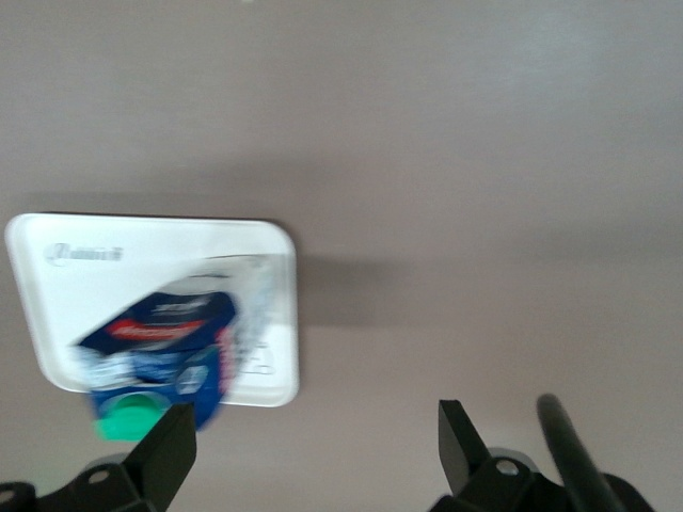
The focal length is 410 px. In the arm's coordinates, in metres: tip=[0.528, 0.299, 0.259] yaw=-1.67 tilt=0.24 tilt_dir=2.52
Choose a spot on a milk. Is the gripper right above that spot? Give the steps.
Milk: at (161, 352)
Where the gripper would land: (362, 234)
Error right in the picture ≈ -0.104 m
Error up in the picture ≈ -0.020 m
Picture right, in the arm's axes = (cos(yaw), sin(yaw)) = (cos(-1.67), sin(-1.67)) = (-0.099, -0.995)
Picture up, in the arm's axes = (-sin(yaw), cos(yaw)) = (0.995, -0.099)
Move = error right × picture right + error up × picture up = -0.104 × (-0.099, -0.995) + (-0.020) × (0.995, -0.099) = (-0.010, 0.105) m
New position = tip + move = (0.528, 0.299) + (-0.010, 0.105) = (0.518, 0.404) m
Length of the move = √((-0.010)² + 0.105²) = 0.105 m
Lined up (within 0.02 m)? 0.105 ≥ 0.02, so no
